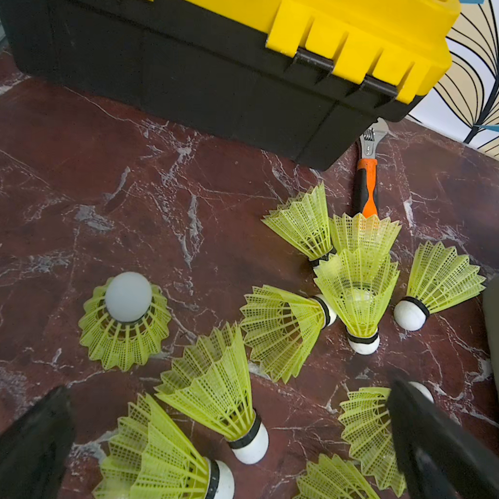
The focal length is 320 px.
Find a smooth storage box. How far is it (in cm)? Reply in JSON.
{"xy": [246, 31], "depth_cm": 22.6}
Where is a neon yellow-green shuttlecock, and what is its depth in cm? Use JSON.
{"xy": [297, 220], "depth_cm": 27.6}
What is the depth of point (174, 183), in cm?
30.6
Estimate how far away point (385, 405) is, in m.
0.27
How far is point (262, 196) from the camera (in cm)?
33.1
